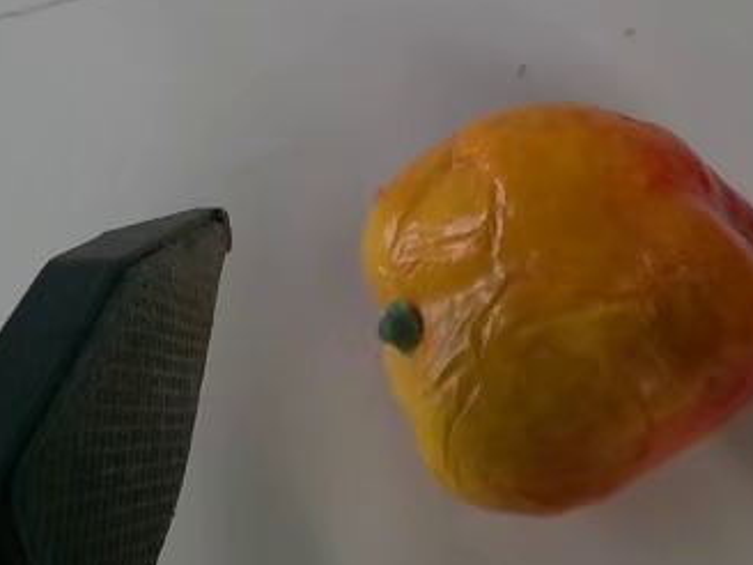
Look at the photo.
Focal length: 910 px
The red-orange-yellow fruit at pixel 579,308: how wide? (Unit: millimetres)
Approximately 57 millimetres.

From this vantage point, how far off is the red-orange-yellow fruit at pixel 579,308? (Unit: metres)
I'd estimate 0.114 metres.

